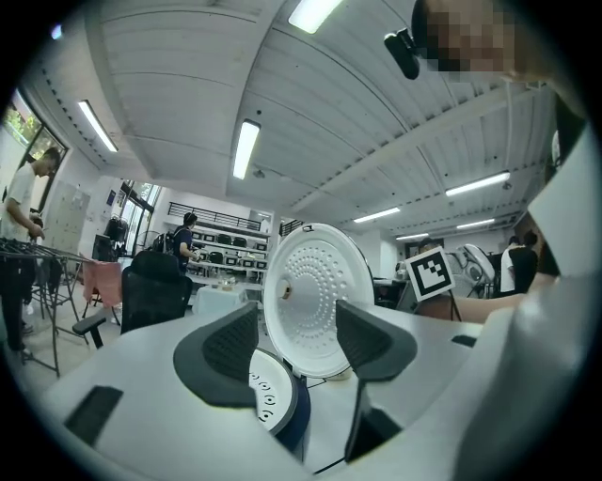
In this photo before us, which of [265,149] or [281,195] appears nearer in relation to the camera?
[265,149]

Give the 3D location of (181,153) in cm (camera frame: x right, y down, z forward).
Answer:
(-206.4, -142.8, 183.6)

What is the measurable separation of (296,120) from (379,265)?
4.392m

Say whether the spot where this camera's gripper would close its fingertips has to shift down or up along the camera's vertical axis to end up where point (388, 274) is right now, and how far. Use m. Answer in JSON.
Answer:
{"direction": "down", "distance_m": 1.259}

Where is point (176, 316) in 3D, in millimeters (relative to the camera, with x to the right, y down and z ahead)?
(-785, 517, 661)

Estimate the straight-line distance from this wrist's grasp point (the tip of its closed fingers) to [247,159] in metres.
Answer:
2.025

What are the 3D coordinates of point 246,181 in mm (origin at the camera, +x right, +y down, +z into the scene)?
(-1126, -1147, 2826)

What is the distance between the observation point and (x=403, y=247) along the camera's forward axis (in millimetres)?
4737

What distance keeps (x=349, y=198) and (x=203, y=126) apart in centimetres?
305.9

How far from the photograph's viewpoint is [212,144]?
5.689 ft

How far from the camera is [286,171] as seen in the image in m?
2.456

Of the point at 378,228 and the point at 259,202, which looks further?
the point at 378,228

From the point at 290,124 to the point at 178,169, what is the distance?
251.4 centimetres

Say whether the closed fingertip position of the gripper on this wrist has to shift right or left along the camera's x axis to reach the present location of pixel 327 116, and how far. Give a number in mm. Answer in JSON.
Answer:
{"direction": "right", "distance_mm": 316}

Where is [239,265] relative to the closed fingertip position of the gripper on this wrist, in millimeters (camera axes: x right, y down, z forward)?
(-1290, 588, 2743)

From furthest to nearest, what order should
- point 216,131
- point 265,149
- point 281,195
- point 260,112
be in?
point 281,195 → point 265,149 → point 216,131 → point 260,112

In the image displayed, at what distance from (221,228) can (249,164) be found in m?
1.516

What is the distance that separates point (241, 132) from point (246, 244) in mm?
2287

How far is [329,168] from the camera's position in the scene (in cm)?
227.1

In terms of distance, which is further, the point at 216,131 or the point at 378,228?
the point at 378,228

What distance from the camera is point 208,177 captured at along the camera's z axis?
2582 millimetres

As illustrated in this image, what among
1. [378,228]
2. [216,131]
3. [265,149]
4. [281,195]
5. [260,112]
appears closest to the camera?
[260,112]

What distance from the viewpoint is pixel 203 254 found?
254.4 cm

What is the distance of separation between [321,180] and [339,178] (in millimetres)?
394

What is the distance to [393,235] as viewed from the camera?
15.077ft

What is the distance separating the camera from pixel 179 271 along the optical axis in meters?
0.762

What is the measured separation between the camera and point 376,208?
338.8 cm
